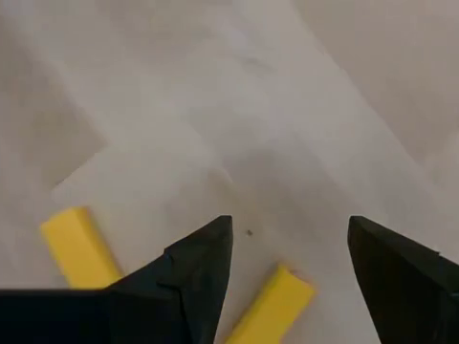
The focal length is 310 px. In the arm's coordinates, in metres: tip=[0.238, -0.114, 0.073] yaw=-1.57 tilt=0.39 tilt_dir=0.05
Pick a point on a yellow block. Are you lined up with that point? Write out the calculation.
Yellow block: pixel (78, 249)
Spot straight below the gripper: (285, 208)
Offset right in the image ≈ -0.118 m
Offset up in the image ≈ -0.024 m
Image right, in the arm's axes = (cos(yaw), sin(yaw)) = (cos(-1.57), sin(-1.57)) = (0.001, -1.000)
Image up, in the arm's axes = (-sin(yaw), cos(yaw)) = (1.000, 0.001)
Move = offset right * image right + offset up * image up = -0.118 * (0.001, -1.000) + (-0.024) * (1.000, 0.001) = (-0.024, 0.118) m
New position = tip + move = (0.238, -0.114) + (-0.024, 0.118) = (0.214, 0.004) m
Length of the move = sqrt((-0.024)^2 + 0.118^2) = 0.120 m
Lined up (within 0.02 m)? 0.120 >= 0.02, so no
